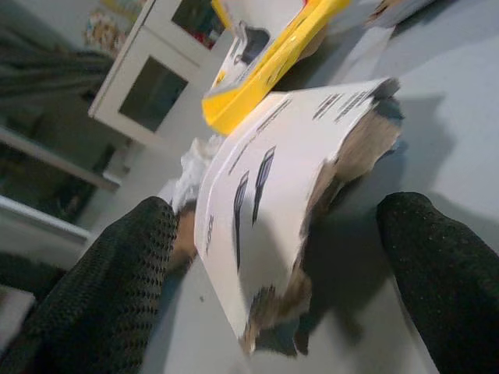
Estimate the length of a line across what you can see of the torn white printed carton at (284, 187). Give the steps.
True size ≈ 9.0 cm
Edges: (222, 307), (338, 85)
Size in the image = √((338 - 222)² + (307 - 85)²) = 250 px
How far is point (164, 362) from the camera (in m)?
0.180
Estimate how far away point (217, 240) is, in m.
0.138
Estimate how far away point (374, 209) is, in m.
0.107
